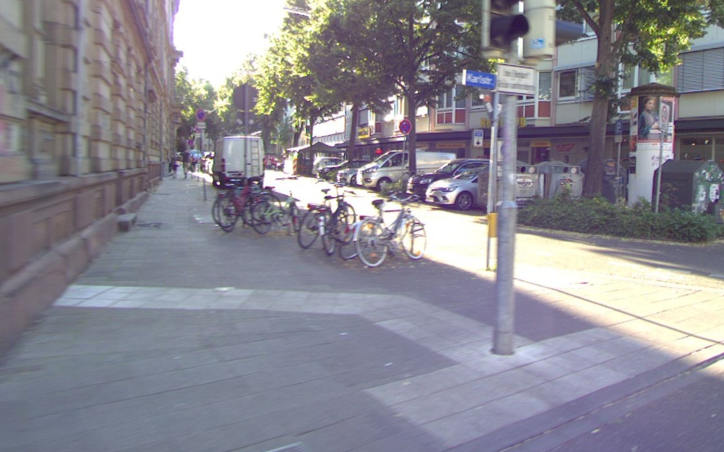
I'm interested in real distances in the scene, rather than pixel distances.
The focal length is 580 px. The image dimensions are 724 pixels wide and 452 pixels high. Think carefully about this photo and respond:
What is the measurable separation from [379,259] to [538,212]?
7426 mm

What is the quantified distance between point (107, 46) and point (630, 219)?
11.3m

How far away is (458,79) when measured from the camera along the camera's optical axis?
34498mm

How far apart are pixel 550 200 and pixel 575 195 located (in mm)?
2290

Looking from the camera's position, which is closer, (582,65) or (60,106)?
(60,106)

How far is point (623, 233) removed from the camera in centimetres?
1267

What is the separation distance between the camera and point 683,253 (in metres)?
9.97

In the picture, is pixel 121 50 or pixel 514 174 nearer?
pixel 121 50

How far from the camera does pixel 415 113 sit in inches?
976

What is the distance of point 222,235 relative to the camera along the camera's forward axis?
10.8m

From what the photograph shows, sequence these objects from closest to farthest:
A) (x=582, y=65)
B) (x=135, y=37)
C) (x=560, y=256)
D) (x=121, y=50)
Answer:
(x=560, y=256), (x=121, y=50), (x=135, y=37), (x=582, y=65)

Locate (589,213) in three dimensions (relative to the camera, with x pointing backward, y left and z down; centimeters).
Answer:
(-1362, -556, -28)

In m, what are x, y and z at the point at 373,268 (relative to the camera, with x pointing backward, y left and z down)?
(-7.88, -0.18, 0.55)

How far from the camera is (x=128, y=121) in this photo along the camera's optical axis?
598 inches

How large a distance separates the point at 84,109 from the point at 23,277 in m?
4.27

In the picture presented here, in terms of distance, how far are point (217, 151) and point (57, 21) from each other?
20.9 meters

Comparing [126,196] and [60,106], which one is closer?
[60,106]

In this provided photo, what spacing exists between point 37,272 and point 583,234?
1050cm

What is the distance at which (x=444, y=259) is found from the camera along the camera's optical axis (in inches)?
347

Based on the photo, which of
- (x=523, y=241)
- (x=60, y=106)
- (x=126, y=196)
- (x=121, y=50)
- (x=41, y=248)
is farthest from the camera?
(x=126, y=196)

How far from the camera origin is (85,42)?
8.24m

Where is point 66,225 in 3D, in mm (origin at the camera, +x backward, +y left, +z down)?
(-7417, 3558, -29)

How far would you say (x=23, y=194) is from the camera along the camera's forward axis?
16.3 ft
